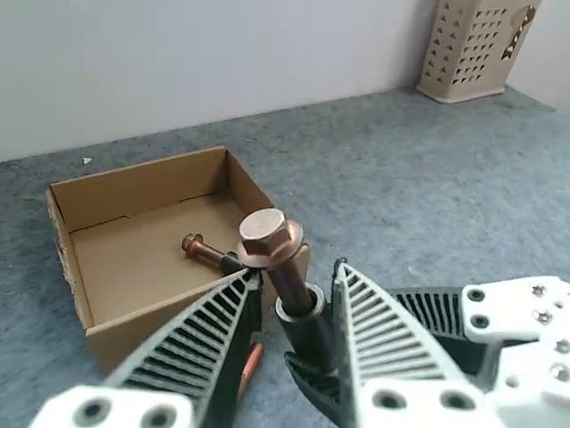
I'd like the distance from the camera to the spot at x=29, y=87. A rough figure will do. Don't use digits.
forty centimetres

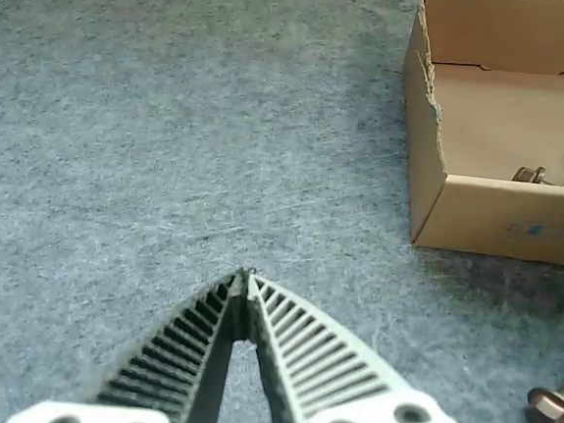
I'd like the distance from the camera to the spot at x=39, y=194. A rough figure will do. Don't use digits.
twenty-four centimetres

